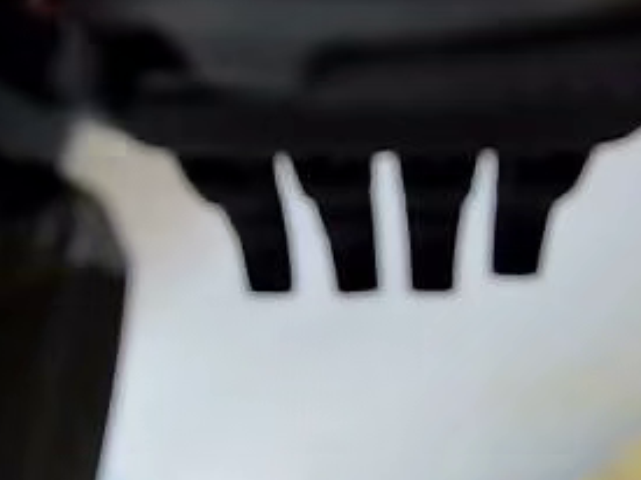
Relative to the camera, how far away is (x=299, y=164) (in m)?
0.113

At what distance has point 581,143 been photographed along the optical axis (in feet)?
0.245

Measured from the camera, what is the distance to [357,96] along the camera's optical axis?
65mm

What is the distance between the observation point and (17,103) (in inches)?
2.78

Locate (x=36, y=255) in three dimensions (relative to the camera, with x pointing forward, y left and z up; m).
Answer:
(0.074, 0.028, -0.002)

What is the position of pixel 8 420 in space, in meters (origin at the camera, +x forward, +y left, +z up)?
(0.076, 0.032, -0.019)

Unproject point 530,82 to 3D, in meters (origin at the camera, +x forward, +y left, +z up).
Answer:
(0.061, -0.018, 0.014)

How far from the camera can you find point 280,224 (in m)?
0.131

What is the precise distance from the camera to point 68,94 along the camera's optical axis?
69 millimetres

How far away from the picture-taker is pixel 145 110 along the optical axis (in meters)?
0.071

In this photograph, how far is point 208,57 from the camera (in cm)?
6.2

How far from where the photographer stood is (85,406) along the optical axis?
0.278ft
